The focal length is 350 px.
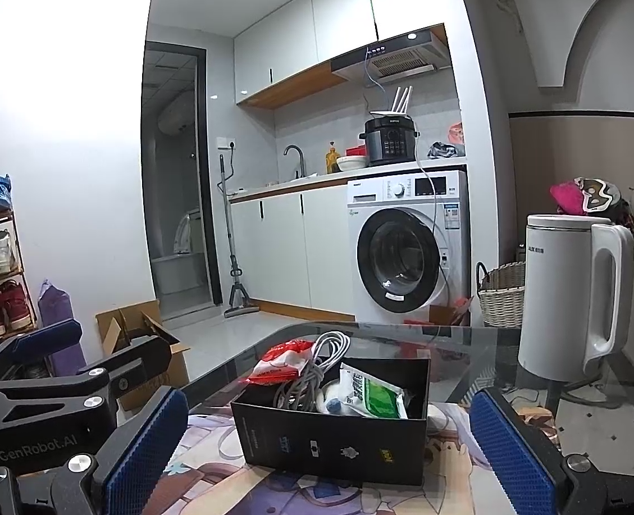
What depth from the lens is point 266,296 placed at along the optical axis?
246.2 cm

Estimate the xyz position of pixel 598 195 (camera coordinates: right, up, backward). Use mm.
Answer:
(1287, 333, -1178)

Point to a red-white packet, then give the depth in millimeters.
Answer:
[279, 363], 306 millimeters

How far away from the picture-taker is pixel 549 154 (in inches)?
58.48

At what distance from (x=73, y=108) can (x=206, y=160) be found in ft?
4.196

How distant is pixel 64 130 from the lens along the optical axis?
47.21 inches

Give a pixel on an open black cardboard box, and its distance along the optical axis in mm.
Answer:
[335, 445], 258 mm

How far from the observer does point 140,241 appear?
1.507 metres

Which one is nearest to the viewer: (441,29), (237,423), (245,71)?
(237,423)

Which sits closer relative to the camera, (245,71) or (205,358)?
(205,358)

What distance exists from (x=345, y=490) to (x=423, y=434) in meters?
0.088

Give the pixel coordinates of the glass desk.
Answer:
[509, 354]

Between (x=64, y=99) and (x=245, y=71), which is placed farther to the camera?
(x=245, y=71)

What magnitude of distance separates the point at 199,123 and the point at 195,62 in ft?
1.829

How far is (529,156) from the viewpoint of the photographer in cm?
156.3

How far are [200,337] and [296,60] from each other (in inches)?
76.77

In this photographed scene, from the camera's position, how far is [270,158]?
9.359ft

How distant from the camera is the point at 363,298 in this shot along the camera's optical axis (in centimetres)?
172.8

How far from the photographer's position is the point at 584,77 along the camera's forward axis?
125.1 centimetres

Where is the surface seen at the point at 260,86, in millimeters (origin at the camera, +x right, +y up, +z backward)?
(-431, 1311, -2382)
